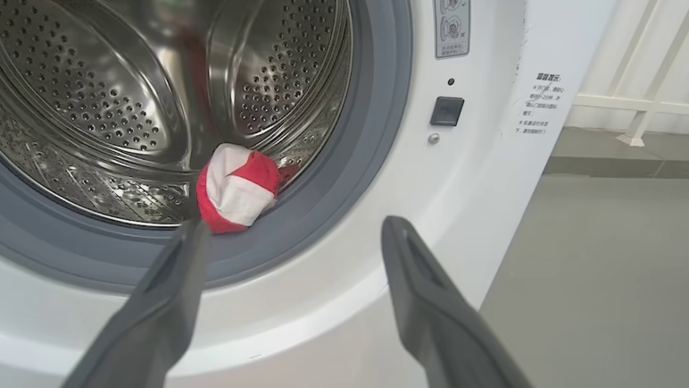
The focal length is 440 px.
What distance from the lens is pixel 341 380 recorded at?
41.1 cm

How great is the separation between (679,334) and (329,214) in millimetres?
1040

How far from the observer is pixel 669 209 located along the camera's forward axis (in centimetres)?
155.4

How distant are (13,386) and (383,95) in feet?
1.319

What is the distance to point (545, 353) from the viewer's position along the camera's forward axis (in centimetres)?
84.9

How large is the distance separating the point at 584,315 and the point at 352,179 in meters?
0.863

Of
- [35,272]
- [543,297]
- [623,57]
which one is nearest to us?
[35,272]

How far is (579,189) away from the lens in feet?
4.959

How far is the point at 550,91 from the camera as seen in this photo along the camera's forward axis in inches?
11.83

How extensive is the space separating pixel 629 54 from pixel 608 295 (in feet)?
2.636

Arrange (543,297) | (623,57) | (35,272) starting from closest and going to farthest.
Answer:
(35,272)
(543,297)
(623,57)

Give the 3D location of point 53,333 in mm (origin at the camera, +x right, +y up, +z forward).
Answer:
(-237, -115, 327)

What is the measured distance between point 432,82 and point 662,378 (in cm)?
90.1

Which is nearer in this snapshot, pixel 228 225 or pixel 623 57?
pixel 228 225

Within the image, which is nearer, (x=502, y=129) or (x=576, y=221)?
(x=502, y=129)

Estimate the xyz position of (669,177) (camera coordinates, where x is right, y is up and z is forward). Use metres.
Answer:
(1.102, 0.056, 1.568)

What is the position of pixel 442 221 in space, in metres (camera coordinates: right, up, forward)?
(0.076, -0.022, 0.351)

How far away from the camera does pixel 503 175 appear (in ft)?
1.092

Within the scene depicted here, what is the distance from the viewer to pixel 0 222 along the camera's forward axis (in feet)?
0.924

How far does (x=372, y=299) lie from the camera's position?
37.3cm

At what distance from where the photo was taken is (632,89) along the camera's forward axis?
1.511 metres

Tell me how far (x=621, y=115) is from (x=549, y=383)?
1.125m

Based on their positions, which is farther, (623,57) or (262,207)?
(623,57)
